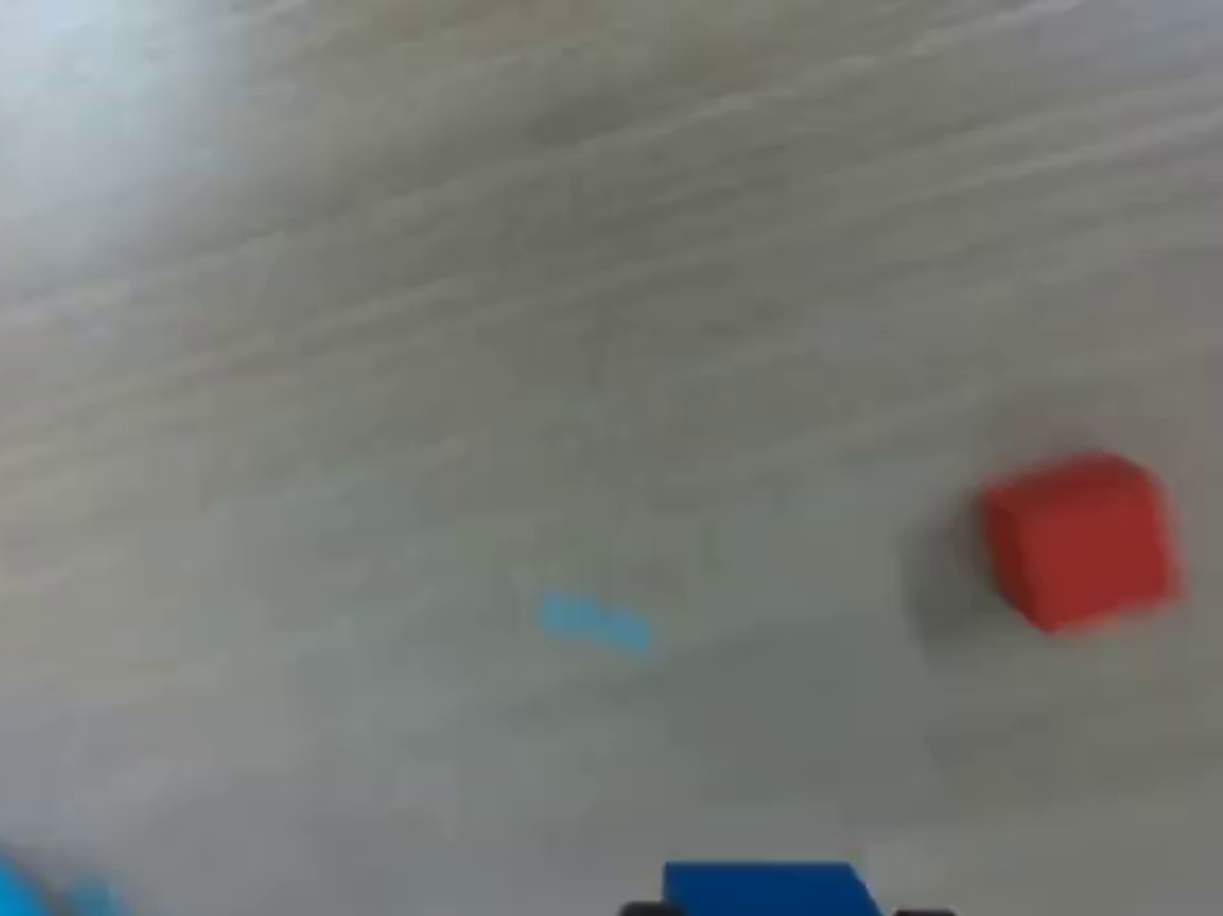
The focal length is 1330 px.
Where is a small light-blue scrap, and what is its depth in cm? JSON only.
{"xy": [566, 614], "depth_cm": 27.0}
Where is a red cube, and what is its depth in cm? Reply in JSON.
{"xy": [1076, 527], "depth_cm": 23.9}
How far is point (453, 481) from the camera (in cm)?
26.1
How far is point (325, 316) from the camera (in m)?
0.25
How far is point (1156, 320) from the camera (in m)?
0.25
